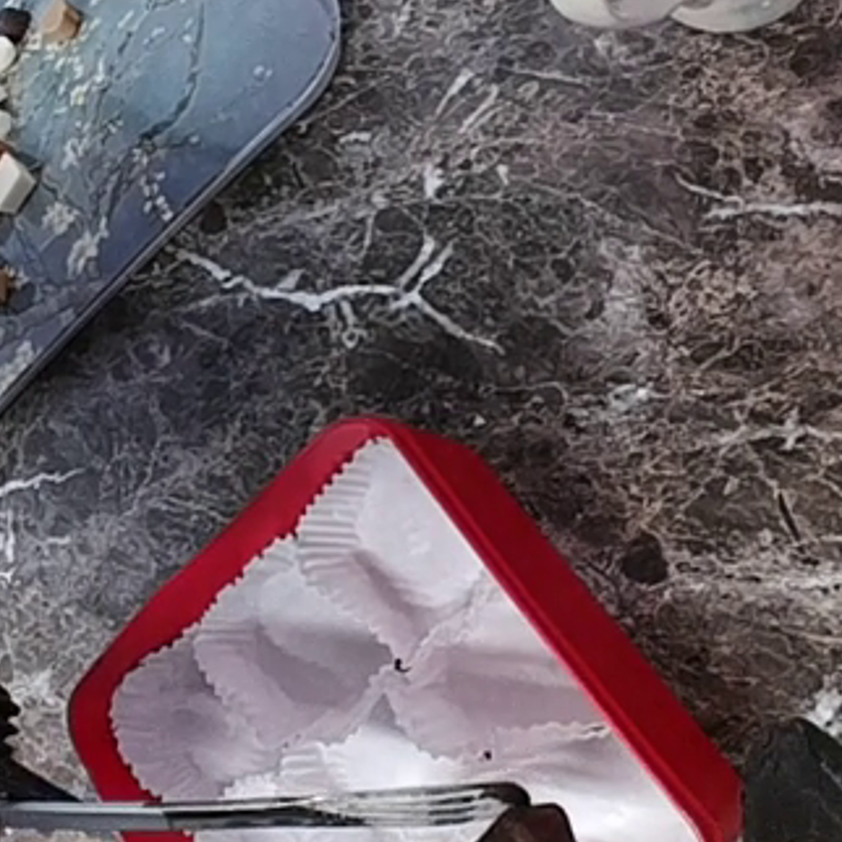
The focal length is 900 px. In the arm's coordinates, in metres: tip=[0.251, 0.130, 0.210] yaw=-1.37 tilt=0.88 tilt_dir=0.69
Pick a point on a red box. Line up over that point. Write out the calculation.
Red box: at (670, 746)
Spot straight below the gripper: (687, 657)
Error right in the picture ≈ 0.003 m
Error up in the picture ≈ -0.022 m
Picture right, in the arm's axes = (cos(yaw), sin(yaw)) = (cos(-1.37), sin(-1.37)) = (0.199, -0.980)
Picture up, in the arm's axes = (-sin(yaw), cos(yaw)) = (0.980, 0.199)
Move = error right × picture right + error up × picture up = 0.003 × (0.199, -0.980) + (-0.022) × (0.980, 0.199) = (-0.021, -0.007) m
New position = tip + move = (0.251, 0.130) + (-0.021, -0.007) = (0.230, 0.123) m
Distance to move = √((-0.021)² + (-0.007)²) = 0.022 m
Already lined up (within 0.02 m)? 0.022 ≥ 0.02, so no
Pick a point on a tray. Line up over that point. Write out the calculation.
Tray: at (189, 69)
Spot straight below the gripper: (687, 657)
Error right in the picture ≈ -0.218 m
Error up in the picture ≈ 0.283 m
Picture right, in the arm's axes = (cos(yaw), sin(yaw)) = (cos(-1.37), sin(-1.37)) = (0.199, -0.980)
Picture up, in the arm's axes = (-sin(yaw), cos(yaw)) = (0.980, 0.199)
Move = error right × picture right + error up × picture up = -0.218 × (0.199, -0.980) + 0.283 × (0.980, 0.199) = (0.234, 0.270) m
New position = tip + move = (0.251, 0.130) + (0.234, 0.270) = (0.485, 0.400) m
Distance to move = √(0.234² + 0.270²) = 0.357 m
Already lined up (within 0.02 m)? 0.357 ≥ 0.02, so no
